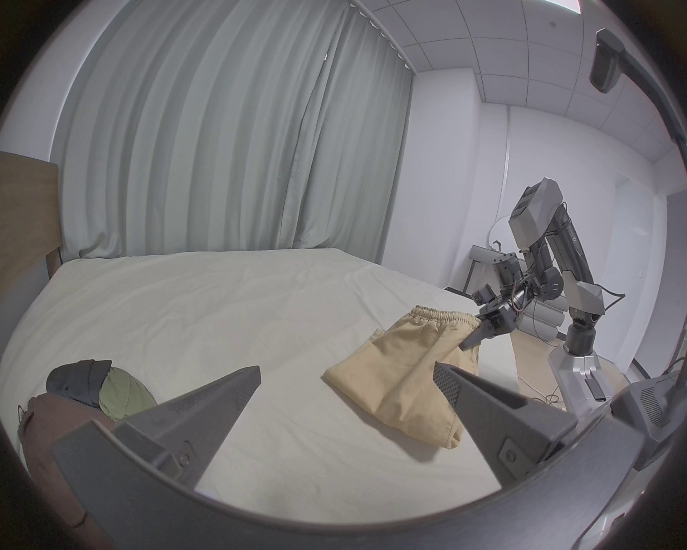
**Question:** Of the spot at pixel (177, 218) and the spot at pixel (494, 351), is the latter farther from the camera? True or false?
**Answer:** false

**Question:** Compute the depth difference, the spot at pixel (293, 212) minus the spot at pixel (251, 428).
**Answer:** 1.078 meters

**Question:** What's the depth of the spot at pixel (415, 338) in this frame?
**Answer:** 0.335 meters

**Question:** Is the camera more than 0.7 meters away from the spot at pixel (325, 270)? True or false?
**Answer:** true

**Question:** I'm wondering how far the spot at pixel (319, 116) is from the spot at pixel (494, 351).
**Answer:** 1.681 meters

**Question:** What's the depth to the spot at pixel (319, 116)?
**Answer:** 1.086 meters

